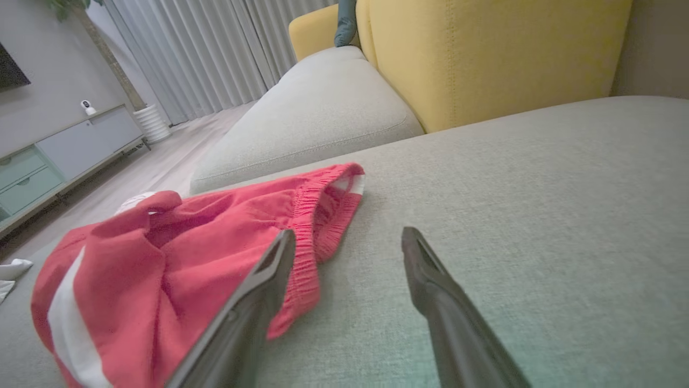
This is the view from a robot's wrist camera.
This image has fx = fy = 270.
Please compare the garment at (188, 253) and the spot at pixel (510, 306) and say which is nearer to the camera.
That's the spot at pixel (510, 306).

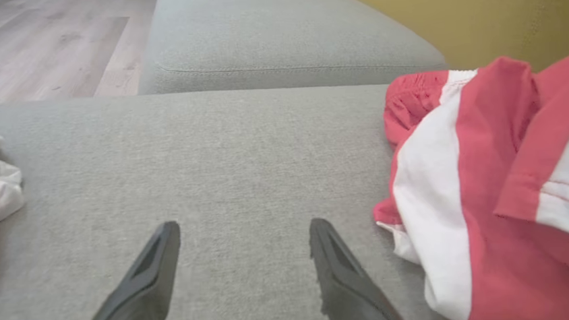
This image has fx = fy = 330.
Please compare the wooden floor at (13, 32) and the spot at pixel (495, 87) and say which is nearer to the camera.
That's the spot at pixel (495, 87).

